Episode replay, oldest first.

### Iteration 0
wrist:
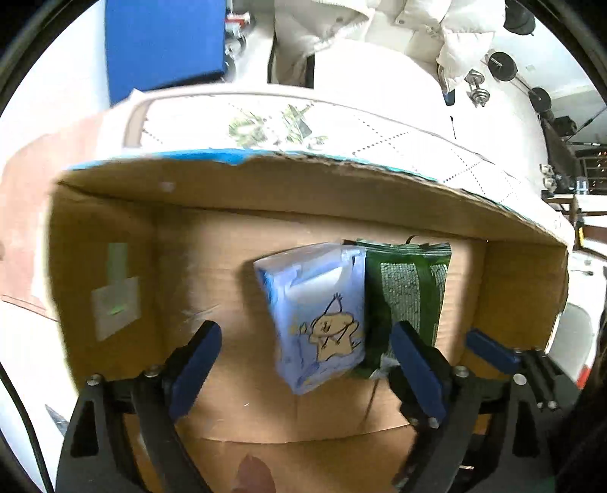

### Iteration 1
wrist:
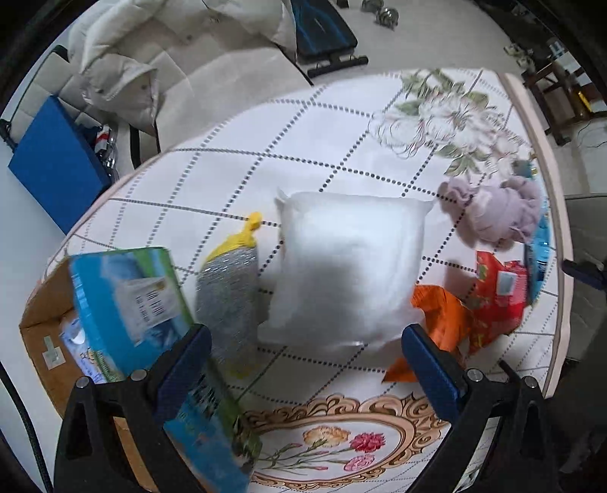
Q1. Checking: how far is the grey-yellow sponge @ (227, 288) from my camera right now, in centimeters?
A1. 15.1 cm.

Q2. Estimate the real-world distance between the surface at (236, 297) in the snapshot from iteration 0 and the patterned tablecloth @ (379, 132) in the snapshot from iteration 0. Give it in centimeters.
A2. Best guess: 21.3 cm.

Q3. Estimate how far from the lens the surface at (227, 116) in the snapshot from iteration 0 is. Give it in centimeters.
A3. The surface at (227, 116) in the snapshot from iteration 0 sits about 18.8 cm away.

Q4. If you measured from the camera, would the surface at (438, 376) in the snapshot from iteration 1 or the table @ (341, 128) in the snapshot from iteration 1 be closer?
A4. Pretty sure it's the surface at (438, 376) in the snapshot from iteration 1.

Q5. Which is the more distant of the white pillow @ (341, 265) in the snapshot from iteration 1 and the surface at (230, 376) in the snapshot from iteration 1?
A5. Probably the surface at (230, 376) in the snapshot from iteration 1.

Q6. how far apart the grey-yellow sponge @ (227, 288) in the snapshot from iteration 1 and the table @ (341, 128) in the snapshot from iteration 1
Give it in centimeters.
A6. I get 14.9 cm.

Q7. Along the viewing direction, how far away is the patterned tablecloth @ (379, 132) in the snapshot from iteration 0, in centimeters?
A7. Estimated at 21.1 cm.

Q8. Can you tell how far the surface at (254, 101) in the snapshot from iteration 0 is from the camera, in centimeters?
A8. Roughly 19.3 cm from the viewpoint.

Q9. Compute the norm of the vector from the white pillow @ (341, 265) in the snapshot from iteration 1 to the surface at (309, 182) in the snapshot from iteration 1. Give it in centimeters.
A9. Approximately 7.5 cm.

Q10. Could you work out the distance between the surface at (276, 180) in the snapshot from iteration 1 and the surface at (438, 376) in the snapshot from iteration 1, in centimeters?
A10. 16.3 cm

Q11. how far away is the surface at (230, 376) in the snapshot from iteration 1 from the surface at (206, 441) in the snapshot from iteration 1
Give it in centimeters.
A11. Estimated: 7.3 cm.

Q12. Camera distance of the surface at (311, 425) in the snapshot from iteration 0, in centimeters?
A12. Around 19.9 cm.

